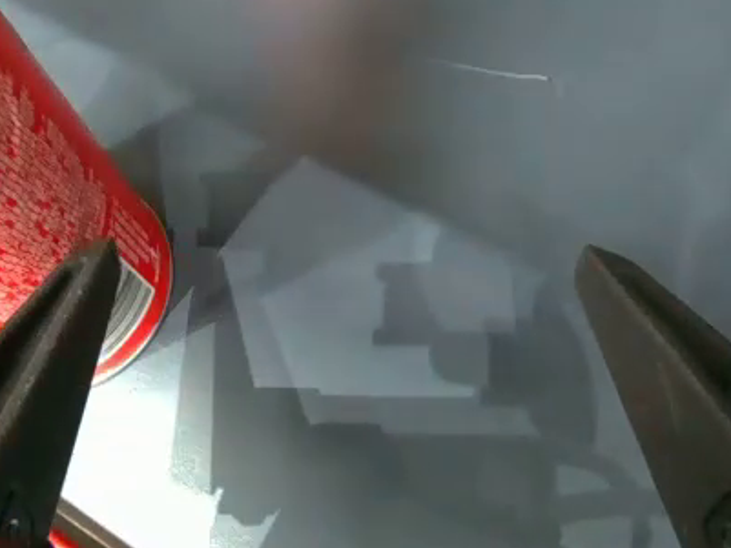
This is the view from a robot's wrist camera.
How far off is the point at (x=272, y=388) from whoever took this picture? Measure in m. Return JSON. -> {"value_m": 0.169}
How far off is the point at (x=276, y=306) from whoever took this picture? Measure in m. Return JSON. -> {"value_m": 0.178}
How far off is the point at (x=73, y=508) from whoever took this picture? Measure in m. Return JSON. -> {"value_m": 0.155}
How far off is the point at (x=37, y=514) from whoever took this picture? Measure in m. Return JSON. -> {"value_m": 0.078}
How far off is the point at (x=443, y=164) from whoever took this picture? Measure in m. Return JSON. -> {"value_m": 0.198}
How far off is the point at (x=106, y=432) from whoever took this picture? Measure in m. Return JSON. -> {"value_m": 0.163}
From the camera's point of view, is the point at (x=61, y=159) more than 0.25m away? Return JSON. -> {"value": false}
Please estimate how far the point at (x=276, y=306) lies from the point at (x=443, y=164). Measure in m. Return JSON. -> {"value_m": 0.073}
